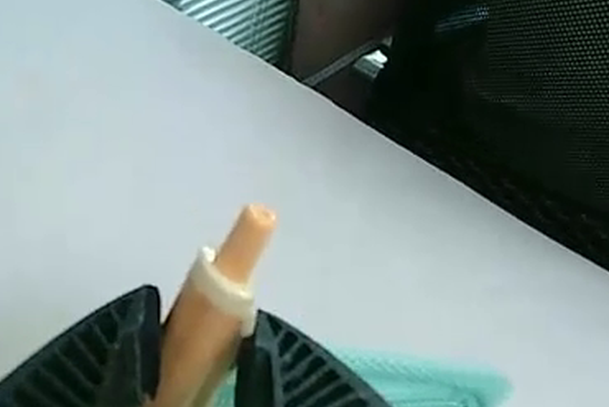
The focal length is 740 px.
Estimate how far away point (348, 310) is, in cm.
39.4
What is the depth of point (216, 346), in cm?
13.4
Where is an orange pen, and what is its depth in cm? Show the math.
Pixel: (241, 239)
Edges: (164, 345), (226, 374)
Size in pixels = √((226 - 164)² + (374 - 345)²) = 68 px
True size ≈ 1.3 cm
Distance = focal length · true size / size in pixels = 740 · 1.3 / 68 = 14.1 cm
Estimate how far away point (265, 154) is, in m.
0.460
